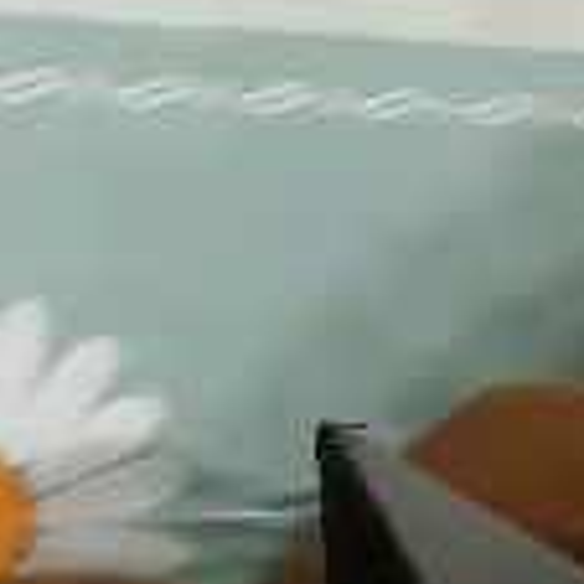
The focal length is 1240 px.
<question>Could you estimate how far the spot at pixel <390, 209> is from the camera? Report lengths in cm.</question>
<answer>34.8 centimeters</answer>
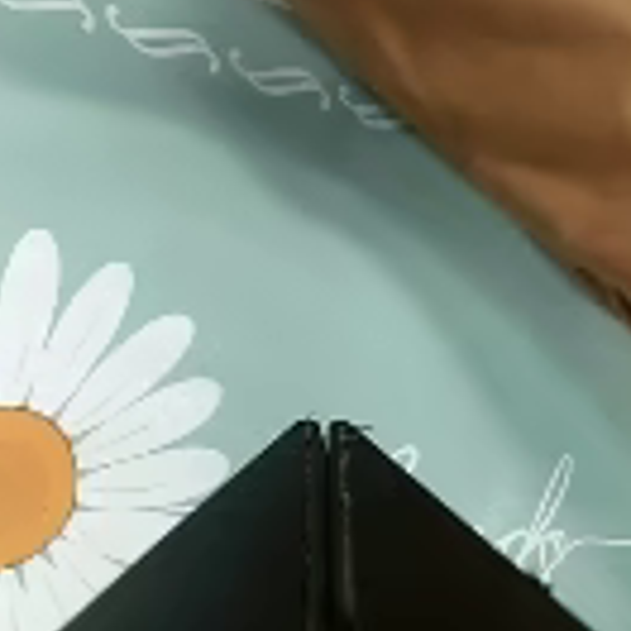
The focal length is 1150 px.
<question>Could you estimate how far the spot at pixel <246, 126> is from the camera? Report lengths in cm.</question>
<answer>29.9 centimeters</answer>
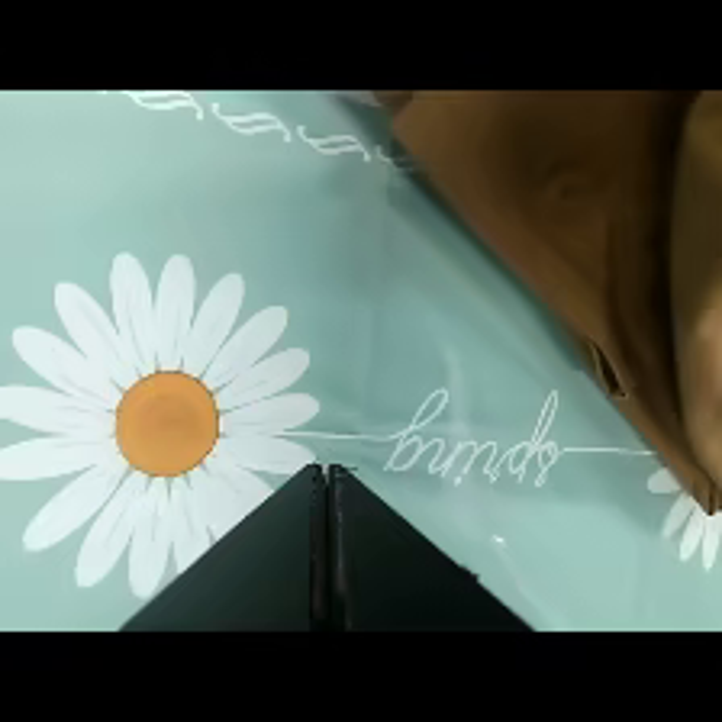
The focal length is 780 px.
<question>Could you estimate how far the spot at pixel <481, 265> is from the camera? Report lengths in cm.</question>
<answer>33.9 centimeters</answer>
